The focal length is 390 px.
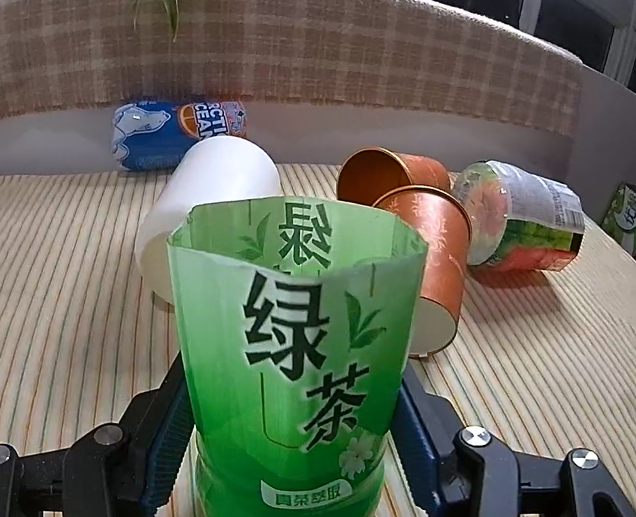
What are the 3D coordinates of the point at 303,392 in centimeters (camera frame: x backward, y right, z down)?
(-7.5, -0.3, 2.7)

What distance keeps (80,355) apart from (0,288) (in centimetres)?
9.1

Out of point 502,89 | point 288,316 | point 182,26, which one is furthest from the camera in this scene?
point 502,89

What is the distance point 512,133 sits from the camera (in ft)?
1.621

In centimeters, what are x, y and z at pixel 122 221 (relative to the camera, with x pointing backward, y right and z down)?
(-27.6, -15.0, -2.9)

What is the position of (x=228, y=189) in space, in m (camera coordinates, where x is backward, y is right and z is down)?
(-0.201, -0.047, -0.037)

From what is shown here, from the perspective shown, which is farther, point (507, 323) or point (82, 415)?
point (507, 323)

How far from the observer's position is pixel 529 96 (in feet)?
1.497

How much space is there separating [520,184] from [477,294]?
8.7cm

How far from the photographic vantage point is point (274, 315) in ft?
0.226

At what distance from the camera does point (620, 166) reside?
62.8 cm

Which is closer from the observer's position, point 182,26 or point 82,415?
point 82,415

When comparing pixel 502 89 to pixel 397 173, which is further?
pixel 502 89

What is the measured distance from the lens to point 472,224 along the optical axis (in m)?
0.290

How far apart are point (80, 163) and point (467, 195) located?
368mm

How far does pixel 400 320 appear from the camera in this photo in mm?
81

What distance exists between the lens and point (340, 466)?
88 millimetres

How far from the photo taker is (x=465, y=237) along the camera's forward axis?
238 millimetres

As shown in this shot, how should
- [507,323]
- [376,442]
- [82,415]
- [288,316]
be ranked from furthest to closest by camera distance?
[507,323]
[82,415]
[376,442]
[288,316]

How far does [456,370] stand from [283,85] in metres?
0.305

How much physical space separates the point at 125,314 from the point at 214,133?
18.8 cm

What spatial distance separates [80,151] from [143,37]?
13.3cm

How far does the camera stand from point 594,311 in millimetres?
286
